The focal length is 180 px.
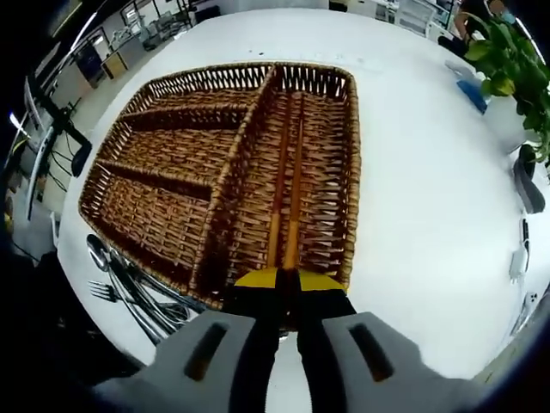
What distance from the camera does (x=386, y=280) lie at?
5.39 inches

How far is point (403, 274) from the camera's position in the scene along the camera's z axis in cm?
13.7

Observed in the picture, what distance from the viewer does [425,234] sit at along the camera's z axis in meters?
0.152

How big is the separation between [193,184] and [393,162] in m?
0.213

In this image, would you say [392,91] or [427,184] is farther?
[392,91]

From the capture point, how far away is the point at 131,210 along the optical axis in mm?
174

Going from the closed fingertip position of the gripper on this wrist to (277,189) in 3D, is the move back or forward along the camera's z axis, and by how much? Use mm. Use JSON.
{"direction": "forward", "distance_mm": 40}

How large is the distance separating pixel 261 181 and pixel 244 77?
0.154 m

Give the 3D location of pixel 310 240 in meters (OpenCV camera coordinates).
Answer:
(0.023, 0.041, 0.150)

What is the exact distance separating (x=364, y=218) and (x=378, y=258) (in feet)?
0.138

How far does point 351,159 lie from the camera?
0.429 feet

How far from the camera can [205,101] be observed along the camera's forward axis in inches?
8.86

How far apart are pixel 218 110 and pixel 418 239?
9.98 inches

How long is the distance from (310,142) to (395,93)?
206 mm

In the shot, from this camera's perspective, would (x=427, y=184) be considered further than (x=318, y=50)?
No

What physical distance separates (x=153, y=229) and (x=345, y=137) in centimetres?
23.4

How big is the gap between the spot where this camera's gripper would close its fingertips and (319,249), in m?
0.027

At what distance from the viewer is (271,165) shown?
178 mm

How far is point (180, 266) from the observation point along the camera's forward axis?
0.481 feet

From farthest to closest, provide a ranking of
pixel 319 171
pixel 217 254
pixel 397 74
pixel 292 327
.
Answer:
pixel 397 74, pixel 319 171, pixel 217 254, pixel 292 327

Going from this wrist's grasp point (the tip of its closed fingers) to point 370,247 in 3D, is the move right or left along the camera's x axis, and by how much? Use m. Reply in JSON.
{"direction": "right", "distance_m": 0.070}

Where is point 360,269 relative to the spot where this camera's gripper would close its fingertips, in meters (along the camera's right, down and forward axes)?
(0.058, 0.015, 0.016)

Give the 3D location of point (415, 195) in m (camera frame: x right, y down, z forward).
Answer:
(0.153, 0.004, 0.172)

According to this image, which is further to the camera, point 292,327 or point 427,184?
point 427,184

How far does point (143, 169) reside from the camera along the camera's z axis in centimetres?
14.2

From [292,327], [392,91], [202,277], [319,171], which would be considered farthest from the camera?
[392,91]

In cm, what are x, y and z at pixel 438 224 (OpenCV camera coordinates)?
(18.3, 3.8, 15.5)
